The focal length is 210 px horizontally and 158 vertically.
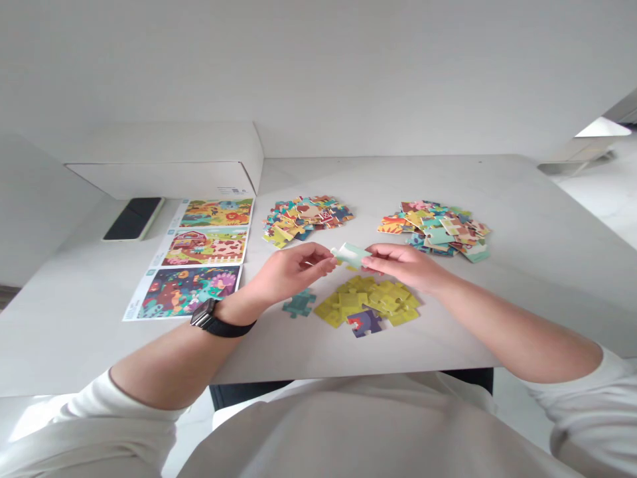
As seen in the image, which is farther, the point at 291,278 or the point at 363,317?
the point at 363,317

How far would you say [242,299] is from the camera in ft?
0.88

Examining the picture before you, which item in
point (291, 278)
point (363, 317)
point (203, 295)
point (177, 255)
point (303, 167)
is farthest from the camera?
point (303, 167)

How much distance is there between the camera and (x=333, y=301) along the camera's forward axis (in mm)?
359

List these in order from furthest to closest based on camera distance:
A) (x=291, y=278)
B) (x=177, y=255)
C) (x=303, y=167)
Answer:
(x=303, y=167) > (x=177, y=255) > (x=291, y=278)

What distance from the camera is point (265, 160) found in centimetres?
67.3

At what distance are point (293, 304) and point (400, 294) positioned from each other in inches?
7.50

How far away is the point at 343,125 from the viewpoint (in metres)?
0.64

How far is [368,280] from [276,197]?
1.144 feet

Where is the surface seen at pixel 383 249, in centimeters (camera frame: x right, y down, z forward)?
(10.0, 2.1, 31.7)

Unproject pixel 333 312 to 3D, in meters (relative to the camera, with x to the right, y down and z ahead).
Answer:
(0.027, 0.166, 0.349)

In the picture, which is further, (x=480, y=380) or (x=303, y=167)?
(x=303, y=167)

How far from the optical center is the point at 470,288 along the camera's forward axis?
10.70 inches

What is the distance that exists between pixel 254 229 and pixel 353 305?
30.2 cm

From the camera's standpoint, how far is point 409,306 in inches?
13.84

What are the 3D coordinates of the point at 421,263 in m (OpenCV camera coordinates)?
(0.147, 0.046, 0.290)

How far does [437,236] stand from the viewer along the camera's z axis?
429 millimetres

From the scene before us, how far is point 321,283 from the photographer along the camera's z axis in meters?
0.39

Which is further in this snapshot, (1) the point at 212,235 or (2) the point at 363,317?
(1) the point at 212,235

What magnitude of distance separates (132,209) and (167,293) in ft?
1.17

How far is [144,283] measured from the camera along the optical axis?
15.78 inches

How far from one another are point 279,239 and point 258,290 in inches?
7.73

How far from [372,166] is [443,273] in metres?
0.50
